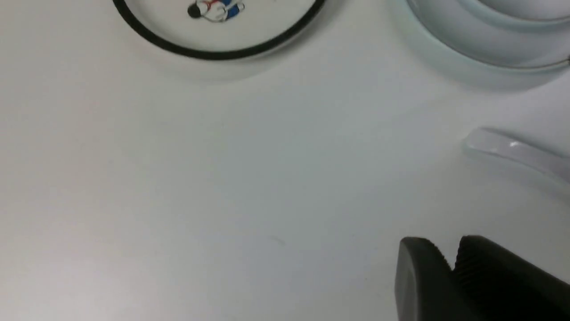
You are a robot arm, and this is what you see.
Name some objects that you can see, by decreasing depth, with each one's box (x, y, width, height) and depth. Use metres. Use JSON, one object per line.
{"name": "white plate with black rim", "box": [113, 0, 213, 60], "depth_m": 0.329}
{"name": "white bowl", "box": [381, 0, 187, 92], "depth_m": 0.322}
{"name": "white bowl", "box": [402, 0, 168, 71], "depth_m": 0.314}
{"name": "white plastic spoon", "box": [464, 128, 106, 56], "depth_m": 0.308}

